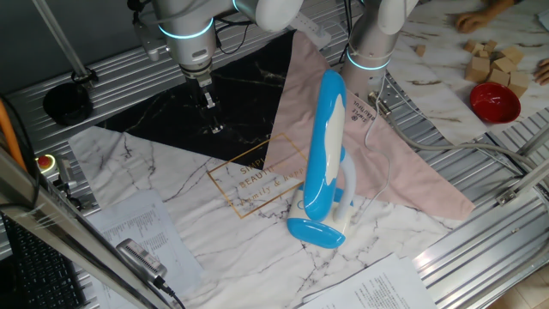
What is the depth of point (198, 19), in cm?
68.5
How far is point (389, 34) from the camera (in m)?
1.001
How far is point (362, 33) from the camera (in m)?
1.023
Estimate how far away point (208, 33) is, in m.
0.740
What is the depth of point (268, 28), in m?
0.672
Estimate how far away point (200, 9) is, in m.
0.672
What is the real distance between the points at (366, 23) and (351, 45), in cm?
10.2
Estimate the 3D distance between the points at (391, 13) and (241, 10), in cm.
41.5
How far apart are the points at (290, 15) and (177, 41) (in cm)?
21.2
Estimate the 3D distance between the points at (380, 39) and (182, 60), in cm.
52.7
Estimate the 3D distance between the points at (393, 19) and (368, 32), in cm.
7.6
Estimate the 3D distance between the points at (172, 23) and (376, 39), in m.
0.552
